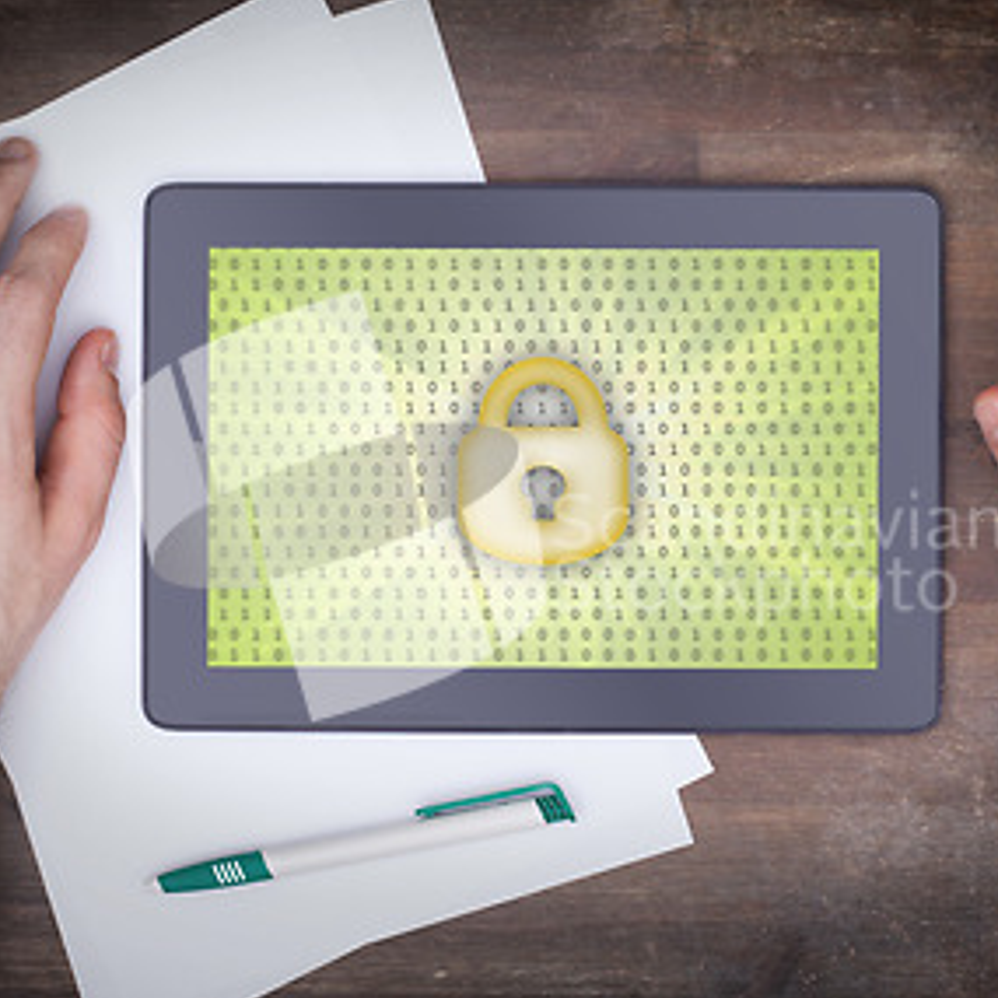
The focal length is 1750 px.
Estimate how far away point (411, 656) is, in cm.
57.4
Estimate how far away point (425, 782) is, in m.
0.581
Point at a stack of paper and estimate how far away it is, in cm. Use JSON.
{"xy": [89, 649], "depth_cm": 58.0}
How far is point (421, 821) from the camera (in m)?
0.578
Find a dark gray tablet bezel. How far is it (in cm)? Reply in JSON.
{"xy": [583, 229], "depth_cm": 57.0}
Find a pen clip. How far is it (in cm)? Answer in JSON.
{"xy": [537, 793], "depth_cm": 57.8}
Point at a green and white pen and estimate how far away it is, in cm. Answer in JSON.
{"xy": [383, 838], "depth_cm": 57.5}
